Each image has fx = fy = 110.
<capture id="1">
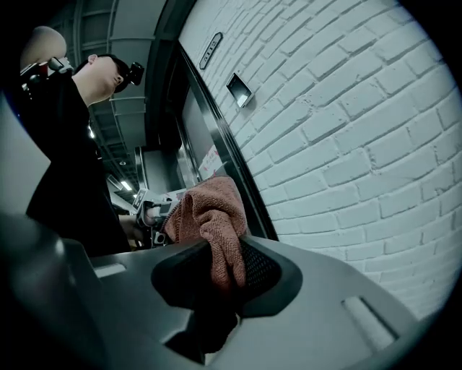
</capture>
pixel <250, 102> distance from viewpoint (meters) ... 0.349
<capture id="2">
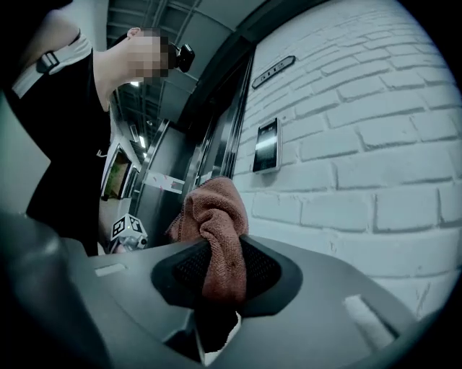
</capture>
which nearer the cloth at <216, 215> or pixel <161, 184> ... cloth at <216, 215>
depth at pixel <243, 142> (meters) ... 0.402
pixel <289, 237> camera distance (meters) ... 0.184
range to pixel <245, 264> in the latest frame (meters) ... 0.093
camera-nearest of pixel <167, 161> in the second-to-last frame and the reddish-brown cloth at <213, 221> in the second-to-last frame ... reddish-brown cloth at <213, 221> in the second-to-last frame
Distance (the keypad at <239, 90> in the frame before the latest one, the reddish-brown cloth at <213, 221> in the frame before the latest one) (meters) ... 0.457
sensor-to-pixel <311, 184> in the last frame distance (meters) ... 0.182
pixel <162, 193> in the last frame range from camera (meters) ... 1.756
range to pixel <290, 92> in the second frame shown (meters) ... 0.272
